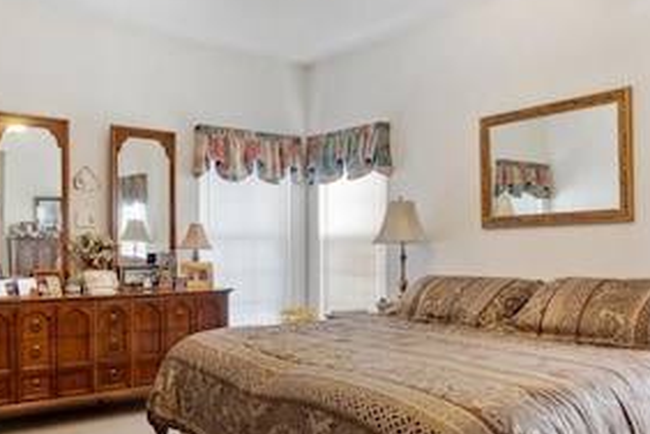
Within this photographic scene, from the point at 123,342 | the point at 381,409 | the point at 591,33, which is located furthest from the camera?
the point at 123,342

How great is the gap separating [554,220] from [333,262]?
7.41 feet

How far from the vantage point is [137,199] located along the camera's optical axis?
5.16 metres

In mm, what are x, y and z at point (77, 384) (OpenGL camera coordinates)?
(-1564, -1070, -4408)

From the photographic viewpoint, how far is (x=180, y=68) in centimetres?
542

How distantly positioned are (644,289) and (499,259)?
1263 millimetres

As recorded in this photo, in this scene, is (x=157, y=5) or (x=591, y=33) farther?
(x=157, y=5)

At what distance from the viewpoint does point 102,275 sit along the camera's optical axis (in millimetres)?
4690

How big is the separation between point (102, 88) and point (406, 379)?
3.69 meters

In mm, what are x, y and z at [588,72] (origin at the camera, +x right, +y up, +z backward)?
(1525, 826, -3811)

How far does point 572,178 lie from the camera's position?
387 cm

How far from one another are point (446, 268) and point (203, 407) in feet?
7.43

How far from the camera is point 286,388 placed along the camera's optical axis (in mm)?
2428

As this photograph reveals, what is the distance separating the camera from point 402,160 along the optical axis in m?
5.08

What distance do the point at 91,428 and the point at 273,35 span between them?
9.98 ft

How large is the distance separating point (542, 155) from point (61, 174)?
3245mm

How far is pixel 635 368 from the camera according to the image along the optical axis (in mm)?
2445

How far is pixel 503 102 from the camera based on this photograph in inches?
169

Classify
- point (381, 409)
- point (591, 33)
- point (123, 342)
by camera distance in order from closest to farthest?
point (381, 409) < point (591, 33) < point (123, 342)

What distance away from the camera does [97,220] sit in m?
5.00

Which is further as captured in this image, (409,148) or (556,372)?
(409,148)

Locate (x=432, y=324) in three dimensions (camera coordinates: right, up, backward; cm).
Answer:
(61, -61, -377)

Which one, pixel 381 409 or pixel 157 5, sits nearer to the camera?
pixel 381 409
